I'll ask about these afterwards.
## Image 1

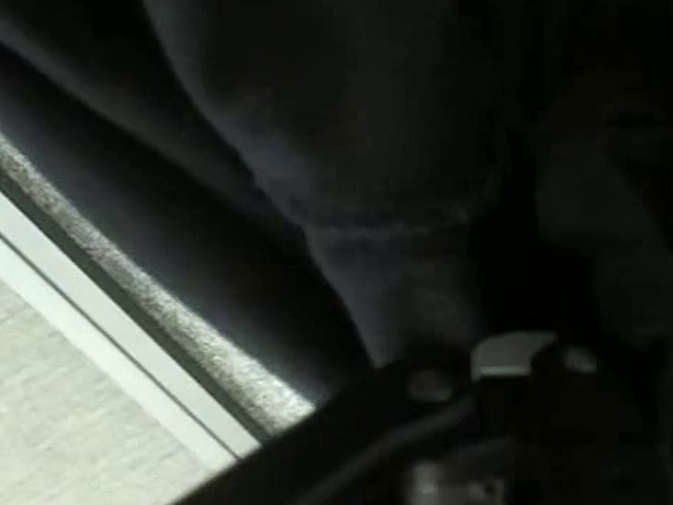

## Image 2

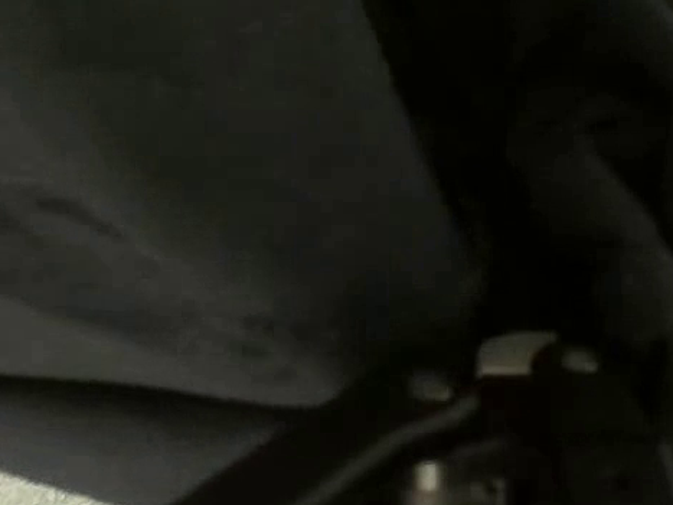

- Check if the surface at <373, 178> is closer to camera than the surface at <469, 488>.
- nope
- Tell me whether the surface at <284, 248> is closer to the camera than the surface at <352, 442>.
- nope
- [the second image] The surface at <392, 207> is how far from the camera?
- approx. 0.156 meters
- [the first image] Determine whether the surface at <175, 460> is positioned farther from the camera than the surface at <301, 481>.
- yep
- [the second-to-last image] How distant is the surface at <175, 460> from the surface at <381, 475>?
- approx. 1.698 meters
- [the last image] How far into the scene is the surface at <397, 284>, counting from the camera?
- approx. 0.158 meters
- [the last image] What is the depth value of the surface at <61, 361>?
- approx. 0.172 meters
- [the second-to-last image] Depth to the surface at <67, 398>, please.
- approx. 1.655 meters
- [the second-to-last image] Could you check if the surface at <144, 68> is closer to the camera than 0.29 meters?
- yep
